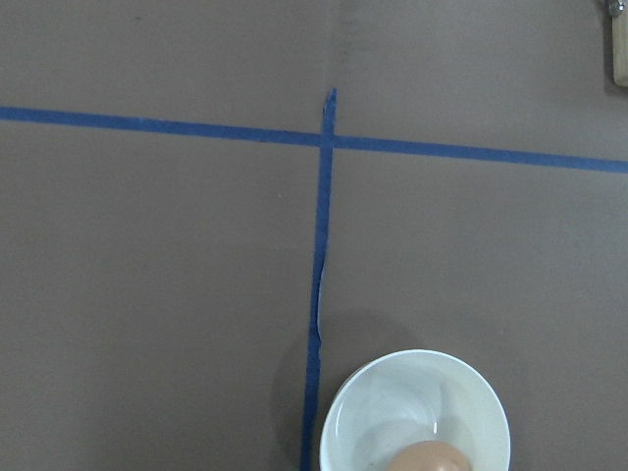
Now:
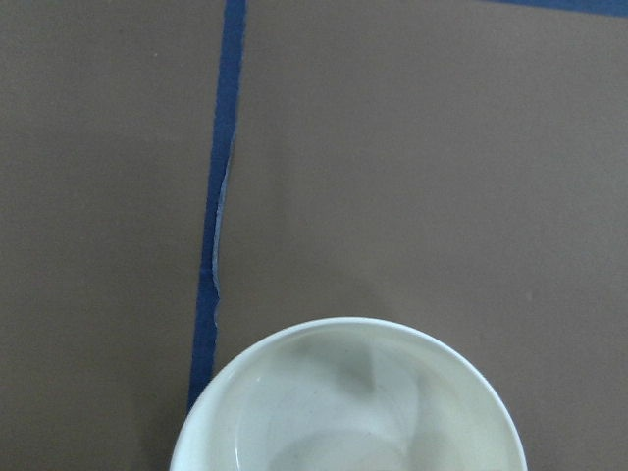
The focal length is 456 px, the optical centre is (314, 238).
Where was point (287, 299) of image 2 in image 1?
[362, 340]
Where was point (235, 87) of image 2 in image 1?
[327, 213]
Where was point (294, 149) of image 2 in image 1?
[362, 249]
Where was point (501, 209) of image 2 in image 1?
[483, 281]
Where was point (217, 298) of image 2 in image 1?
[320, 342]
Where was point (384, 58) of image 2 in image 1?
[412, 194]
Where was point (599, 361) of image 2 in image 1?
[543, 369]
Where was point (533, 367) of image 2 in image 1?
[506, 374]
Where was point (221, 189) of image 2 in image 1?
[320, 275]
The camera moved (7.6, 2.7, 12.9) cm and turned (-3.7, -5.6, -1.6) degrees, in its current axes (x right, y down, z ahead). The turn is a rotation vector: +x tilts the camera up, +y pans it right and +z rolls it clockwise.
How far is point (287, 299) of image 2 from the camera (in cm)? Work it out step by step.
Same point in image 1: (362, 340)
Lens distortion: small
Corrected for the turn = (362, 340) rotated by (3.7, 5.6, 1.6) degrees = (404, 313)
Parallax in x = 404 − 287 = 117 px
Pixels from centre = 404 − 314 = 90 px
Depth = (focal length × move right − pixels from centre × move ahead) ÷ parallax = (456 × 7.6 − 90 × 12.9) ÷ 117 = (3465.6 − 1161) ÷ 117 = 2304.6 ÷ 117 = 19.7 cm
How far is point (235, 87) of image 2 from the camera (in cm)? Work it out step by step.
Same point in image 1: (327, 213)
Lens distortion: small
Corrected for the turn = (327, 213) rotated by (3.7, 5.6, 1.6) degrees = (373, 184)
Parallax in x = 373 − 235 = 138 px
Pixels from centre = 373 − 314 = 59 px
Depth = (focal length × move right − pixels from centre × move ahead) ÷ parallax = (456 × 7.6 − 59 × 12.9) ÷ 138 = (3465.6 − 761.1) ÷ 138 = 2704.5 ÷ 138 = 19.6 cm
